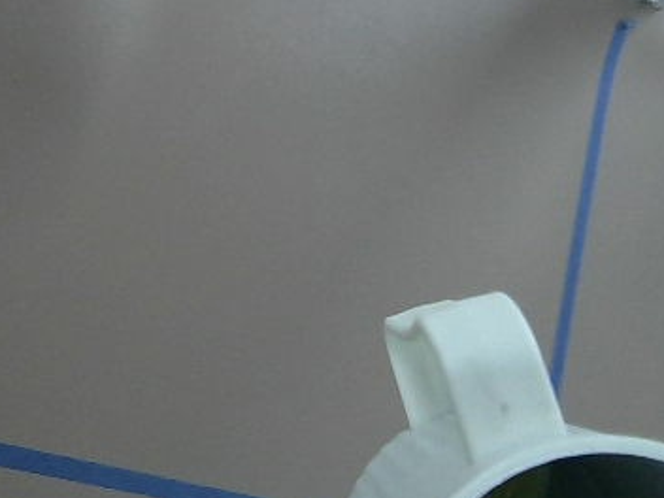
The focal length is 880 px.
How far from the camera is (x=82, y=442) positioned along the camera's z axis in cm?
41.4

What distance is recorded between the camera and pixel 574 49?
57.3 cm

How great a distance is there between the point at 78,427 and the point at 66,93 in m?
0.160

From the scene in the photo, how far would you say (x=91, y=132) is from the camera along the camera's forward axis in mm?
428

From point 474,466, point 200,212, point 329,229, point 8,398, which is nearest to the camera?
point 474,466

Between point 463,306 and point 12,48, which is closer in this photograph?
point 463,306

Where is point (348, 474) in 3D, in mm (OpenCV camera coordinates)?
(8, 120, 475)

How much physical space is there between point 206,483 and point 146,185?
0.495ft

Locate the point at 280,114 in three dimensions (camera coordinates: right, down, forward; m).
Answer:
(-0.028, -0.074, 0.475)

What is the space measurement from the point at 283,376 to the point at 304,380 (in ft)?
0.040

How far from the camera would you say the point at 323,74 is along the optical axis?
19.23 inches

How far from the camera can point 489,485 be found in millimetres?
177

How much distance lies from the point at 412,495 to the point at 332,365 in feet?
0.947

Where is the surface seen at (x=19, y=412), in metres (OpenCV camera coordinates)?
(-0.143, 0.075, 0.403)

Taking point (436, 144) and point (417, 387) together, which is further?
point (436, 144)

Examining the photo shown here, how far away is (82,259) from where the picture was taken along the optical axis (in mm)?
421

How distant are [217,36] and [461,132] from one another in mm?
159

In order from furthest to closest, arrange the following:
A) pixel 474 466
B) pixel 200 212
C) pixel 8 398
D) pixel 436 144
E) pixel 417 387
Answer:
pixel 436 144, pixel 200 212, pixel 8 398, pixel 417 387, pixel 474 466

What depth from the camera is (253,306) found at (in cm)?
45.8

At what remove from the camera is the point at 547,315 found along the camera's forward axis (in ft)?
1.787

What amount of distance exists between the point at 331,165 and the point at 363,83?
2.10 inches

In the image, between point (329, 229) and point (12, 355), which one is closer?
point (12, 355)

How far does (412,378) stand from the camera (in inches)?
8.12
